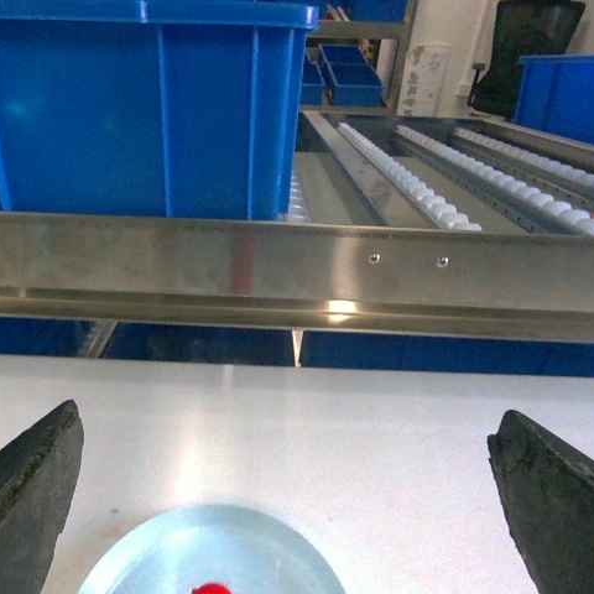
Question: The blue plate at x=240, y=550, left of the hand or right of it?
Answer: left

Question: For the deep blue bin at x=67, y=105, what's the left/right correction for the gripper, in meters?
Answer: left by 0.143

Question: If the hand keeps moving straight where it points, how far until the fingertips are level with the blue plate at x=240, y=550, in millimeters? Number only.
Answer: 140

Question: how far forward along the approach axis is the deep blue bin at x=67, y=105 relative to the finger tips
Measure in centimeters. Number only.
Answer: 30.6

